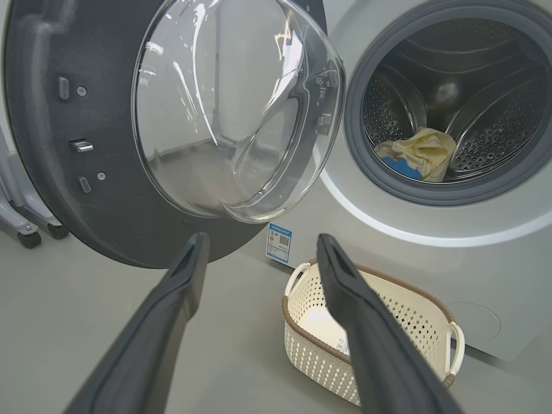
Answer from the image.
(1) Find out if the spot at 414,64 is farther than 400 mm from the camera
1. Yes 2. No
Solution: 1. Yes
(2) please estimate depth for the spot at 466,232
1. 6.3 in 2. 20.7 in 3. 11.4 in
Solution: 2. 20.7 in
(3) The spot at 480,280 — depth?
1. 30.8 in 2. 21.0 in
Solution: 2. 21.0 in
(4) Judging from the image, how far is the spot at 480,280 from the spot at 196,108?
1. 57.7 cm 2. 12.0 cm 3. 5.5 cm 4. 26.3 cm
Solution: 1. 57.7 cm
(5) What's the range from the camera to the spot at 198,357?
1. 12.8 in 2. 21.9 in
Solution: 2. 21.9 in
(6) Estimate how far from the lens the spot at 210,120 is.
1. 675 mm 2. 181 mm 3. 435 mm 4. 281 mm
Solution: 4. 281 mm
